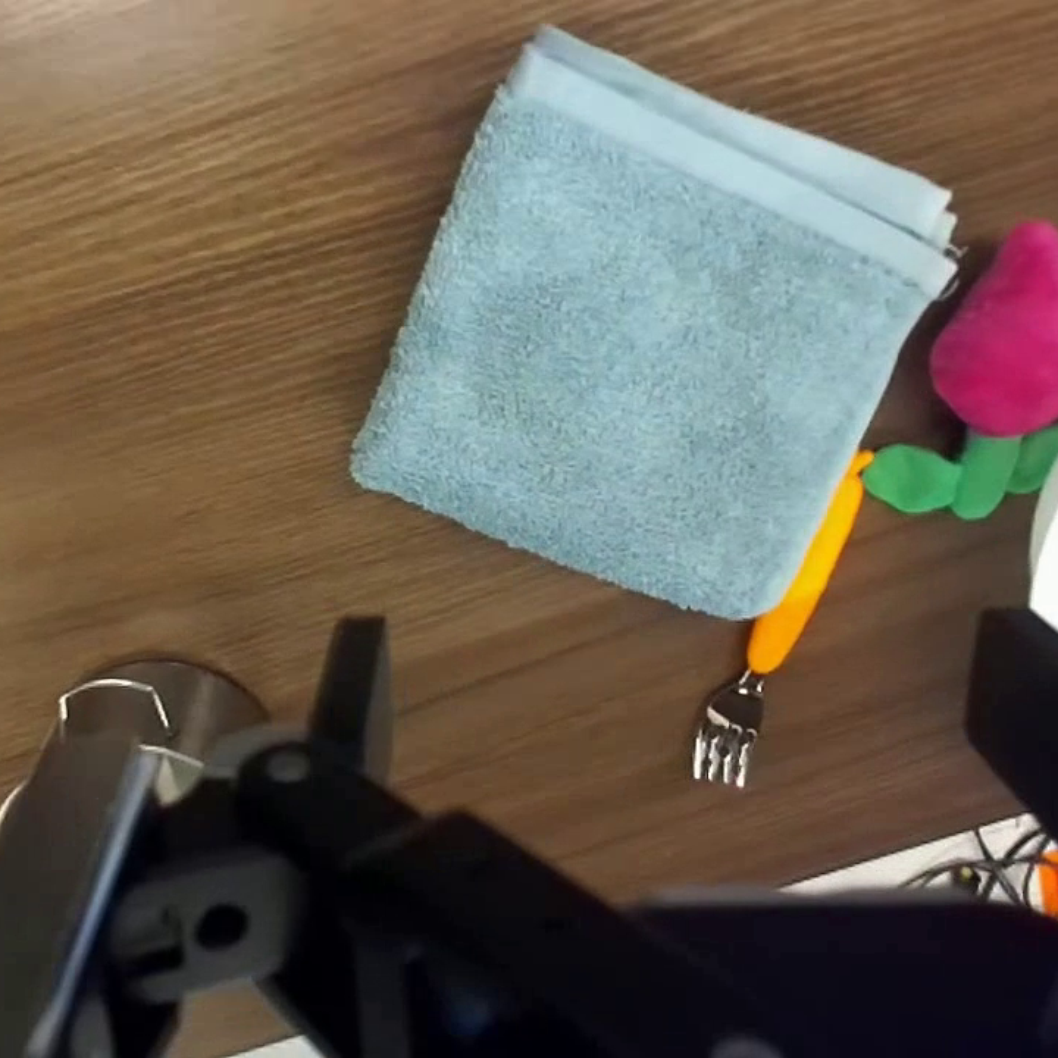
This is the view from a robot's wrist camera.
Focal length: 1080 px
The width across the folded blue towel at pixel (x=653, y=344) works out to 0.168 meters.
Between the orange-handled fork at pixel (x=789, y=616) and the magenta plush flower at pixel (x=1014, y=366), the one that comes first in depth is the magenta plush flower.
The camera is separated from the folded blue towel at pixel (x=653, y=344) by 0.373 meters.
